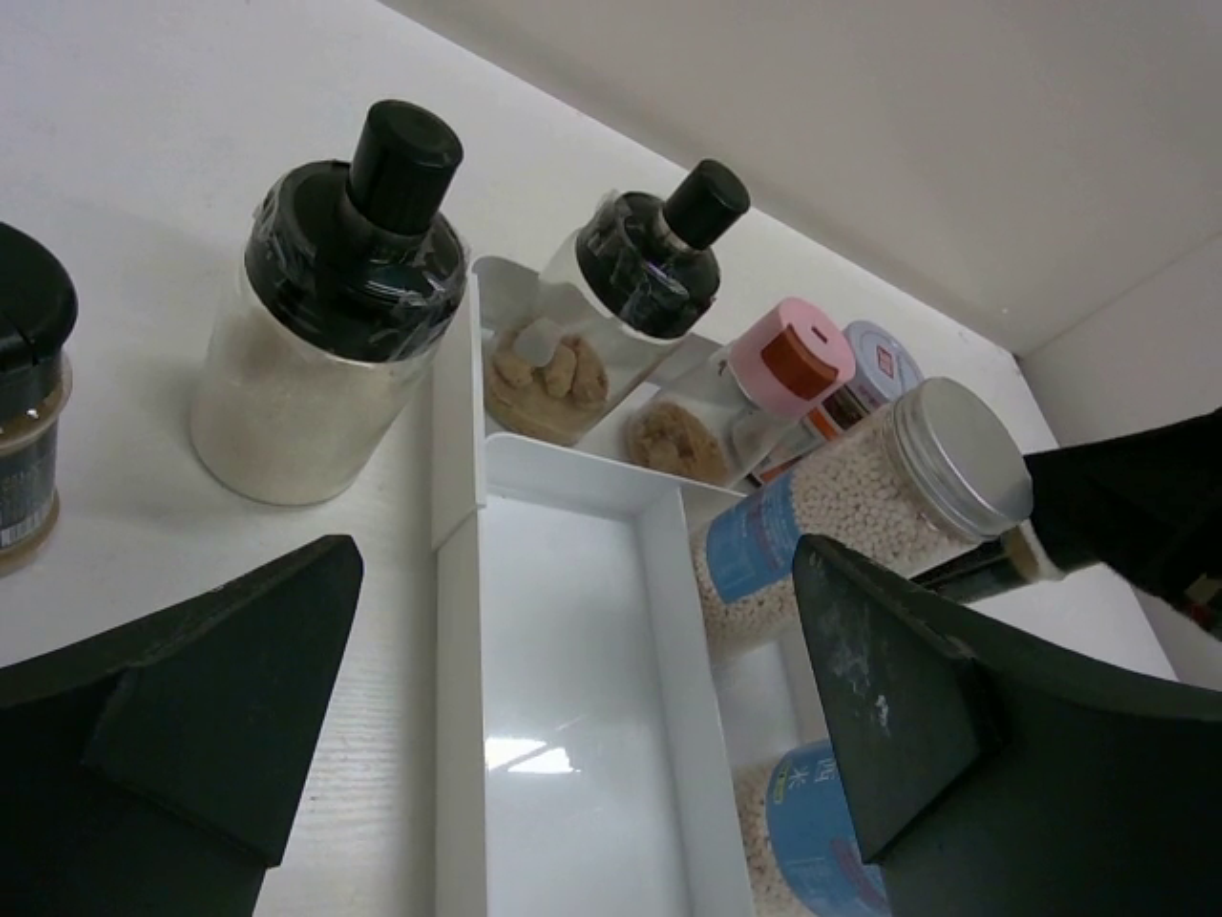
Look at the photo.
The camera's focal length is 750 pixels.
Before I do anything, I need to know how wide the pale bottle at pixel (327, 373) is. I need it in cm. It's about 5.6 cm across.
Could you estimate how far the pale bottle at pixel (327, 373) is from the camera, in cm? The pale bottle at pixel (327, 373) sits about 21.1 cm away.
